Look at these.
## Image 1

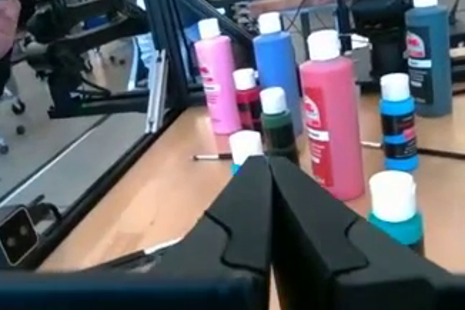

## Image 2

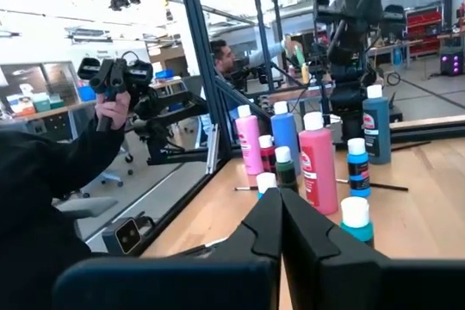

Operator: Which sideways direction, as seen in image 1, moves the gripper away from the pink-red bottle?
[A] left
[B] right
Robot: A
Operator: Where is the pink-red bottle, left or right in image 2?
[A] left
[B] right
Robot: B
